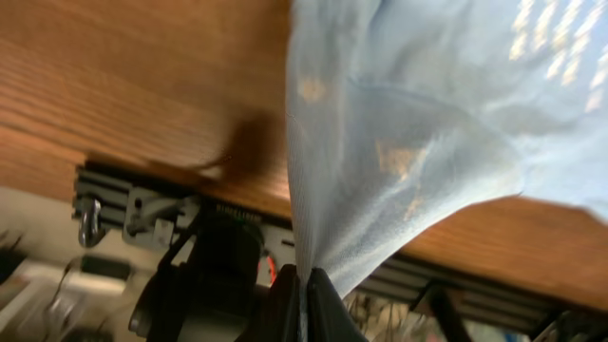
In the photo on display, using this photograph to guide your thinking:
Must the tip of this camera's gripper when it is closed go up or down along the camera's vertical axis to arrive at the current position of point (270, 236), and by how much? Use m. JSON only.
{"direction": "down", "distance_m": 0.029}

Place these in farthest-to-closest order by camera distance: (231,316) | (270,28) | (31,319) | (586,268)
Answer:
1. (31,319)
2. (586,268)
3. (270,28)
4. (231,316)

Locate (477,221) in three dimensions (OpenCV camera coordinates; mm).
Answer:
(188, 54, 336)

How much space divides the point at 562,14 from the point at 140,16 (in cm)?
32.8

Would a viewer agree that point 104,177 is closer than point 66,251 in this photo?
Yes

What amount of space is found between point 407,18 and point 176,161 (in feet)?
0.765

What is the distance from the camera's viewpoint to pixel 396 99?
257 mm

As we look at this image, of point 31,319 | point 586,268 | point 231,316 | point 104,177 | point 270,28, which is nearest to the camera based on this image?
point 231,316

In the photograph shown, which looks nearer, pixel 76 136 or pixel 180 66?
pixel 180 66

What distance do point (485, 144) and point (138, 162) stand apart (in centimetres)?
32.0

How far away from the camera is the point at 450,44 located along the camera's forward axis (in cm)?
24.1

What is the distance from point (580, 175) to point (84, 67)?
45.8cm

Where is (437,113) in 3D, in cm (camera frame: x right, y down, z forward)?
(11.3, -5.0, 26.3)

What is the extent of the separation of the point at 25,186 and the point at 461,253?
0.463 m

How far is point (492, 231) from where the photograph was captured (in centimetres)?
34.2

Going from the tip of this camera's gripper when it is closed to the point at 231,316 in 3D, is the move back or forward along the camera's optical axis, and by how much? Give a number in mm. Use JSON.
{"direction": "forward", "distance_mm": 85}

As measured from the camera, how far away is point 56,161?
28.7 centimetres

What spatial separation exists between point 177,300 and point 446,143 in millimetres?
243

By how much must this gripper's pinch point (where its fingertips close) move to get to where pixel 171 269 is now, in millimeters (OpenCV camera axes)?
(-79, 24, 88)

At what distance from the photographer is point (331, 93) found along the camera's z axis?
0.817 feet

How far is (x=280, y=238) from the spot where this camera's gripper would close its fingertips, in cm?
21.5

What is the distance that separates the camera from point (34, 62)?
0.817 ft

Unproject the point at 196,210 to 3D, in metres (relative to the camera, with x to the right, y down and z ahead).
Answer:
(-0.101, 0.035, 0.285)

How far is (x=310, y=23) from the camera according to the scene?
0.241m

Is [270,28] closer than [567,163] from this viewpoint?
Yes

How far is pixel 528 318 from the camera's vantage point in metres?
0.394

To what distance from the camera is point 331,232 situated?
30.0cm
